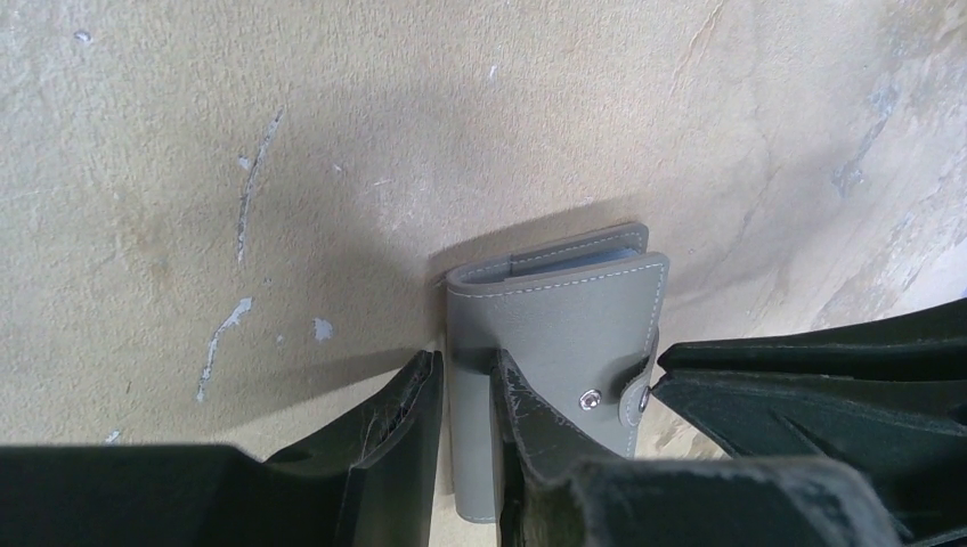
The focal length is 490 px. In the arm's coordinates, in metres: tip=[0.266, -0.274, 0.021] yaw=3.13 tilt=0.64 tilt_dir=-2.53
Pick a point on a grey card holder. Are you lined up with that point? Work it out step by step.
Grey card holder: at (555, 302)
Going straight down, the gripper lands at: (462, 357)
Error right in the picture ≈ 0.030 m
Error up in the picture ≈ 0.013 m
Picture right, in the arm's axes = (cos(yaw), sin(yaw)) = (cos(3.13), sin(3.13)) = (-1.000, 0.012)
Picture up, in the arm's axes = (-sin(yaw), cos(yaw)) = (-0.012, -1.000)
Move = error right × picture right + error up × picture up = 0.030 × (-1.000, 0.012) + 0.013 × (-0.012, -1.000) = (-0.030, -0.013) m
Target = tip + move = (0.266, -0.274) + (-0.030, -0.013) = (0.236, -0.287) m
Length of the move = √((-0.030)² + (-0.013)²) = 0.033 m
Lined up (within 0.02 m)? 0.033 ≥ 0.02, so no
